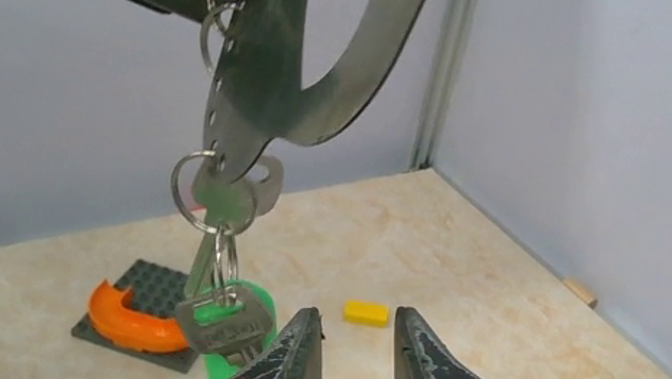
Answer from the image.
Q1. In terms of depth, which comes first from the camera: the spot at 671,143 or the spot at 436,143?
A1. It looks like the spot at 671,143 is nearer.

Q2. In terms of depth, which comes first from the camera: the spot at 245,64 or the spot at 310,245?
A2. It looks like the spot at 245,64 is nearer.

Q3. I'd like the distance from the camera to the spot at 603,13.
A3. The spot at 603,13 sits about 76.1cm away.

